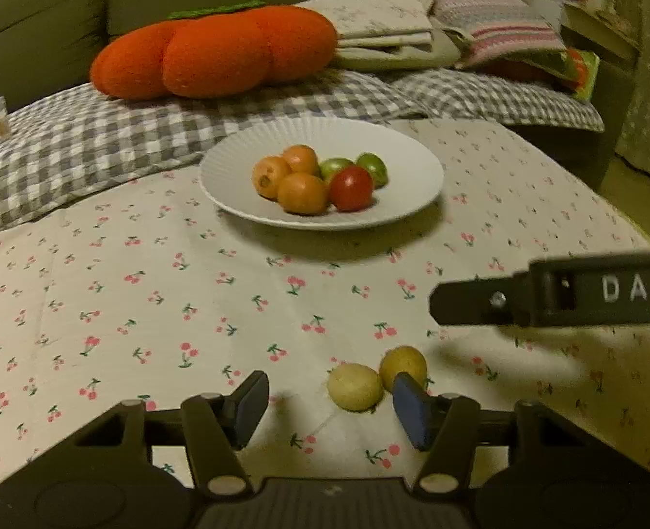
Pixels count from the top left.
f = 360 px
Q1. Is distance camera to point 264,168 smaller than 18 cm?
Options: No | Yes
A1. No

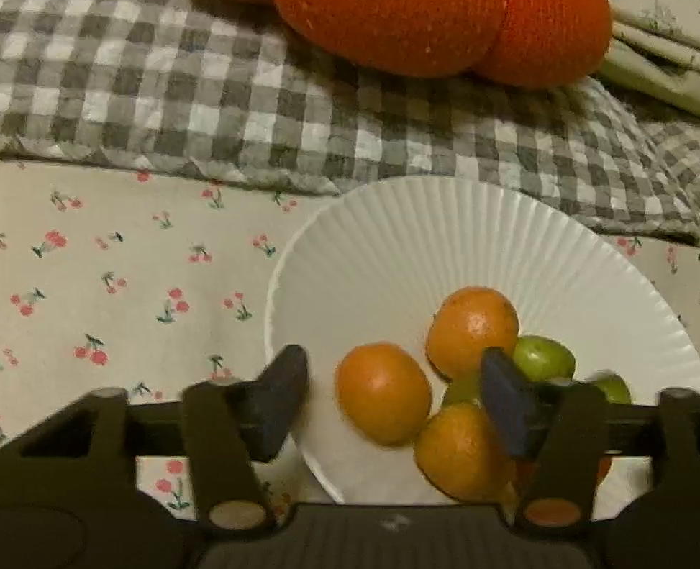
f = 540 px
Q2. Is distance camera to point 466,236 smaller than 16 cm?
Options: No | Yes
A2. No

